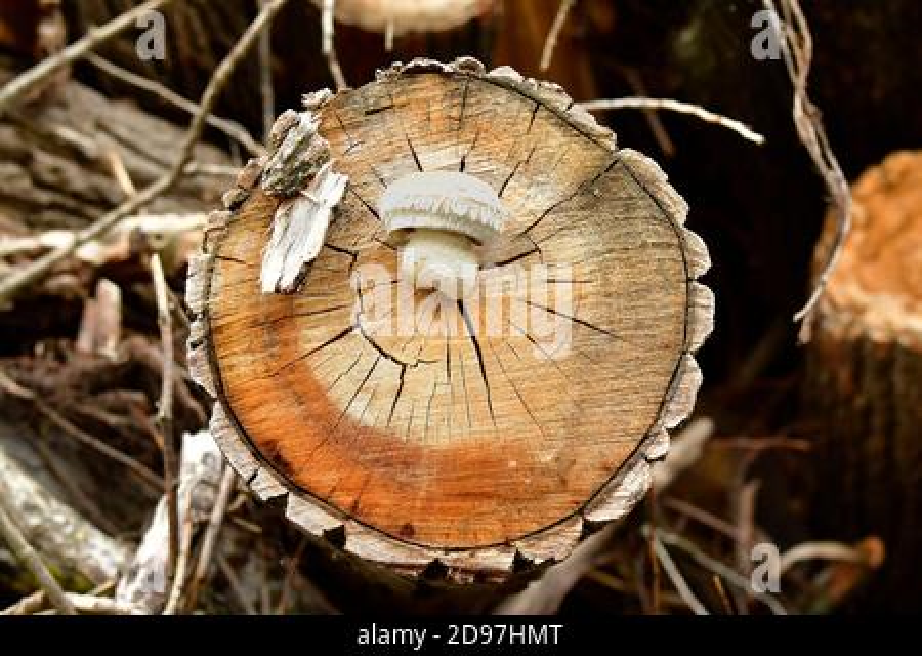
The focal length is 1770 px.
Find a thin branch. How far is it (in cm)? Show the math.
Position in the image: (166, 400)
Opposite edges: (154, 253), (171, 572)
Size in pixels = √((171 − 154)² + (572 − 253)²) = 319 px
True size ≈ 18.1 cm
Distance = focal length × true size / size in pixels = 1770 × 18.1 / 319 = 100.4 cm
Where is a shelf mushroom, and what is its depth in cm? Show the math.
Position in the image: (441, 228)
Opposite edges: (433, 171), (453, 298)
Size in pixels = √((453 − 433)² + (298 − 171)²) = 129 px
True size ≈ 5.9 cm
Distance = focal length × true size / size in pixels = 1770 × 5.9 / 129 = 81.0 cm
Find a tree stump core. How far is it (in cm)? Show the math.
Position in the image: (464, 367)
Opposite edges: (255, 486), (664, 179)
Size in pixels = √((664 − 255)² + (486 − 179)²) = 511 px
True size ≈ 23.7 cm
Distance = focal length × true size / size in pixels = 1770 × 23.7 / 511 = 82.1 cm
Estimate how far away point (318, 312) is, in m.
0.83
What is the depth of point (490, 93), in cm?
84.8
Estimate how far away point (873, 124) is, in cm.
134.7
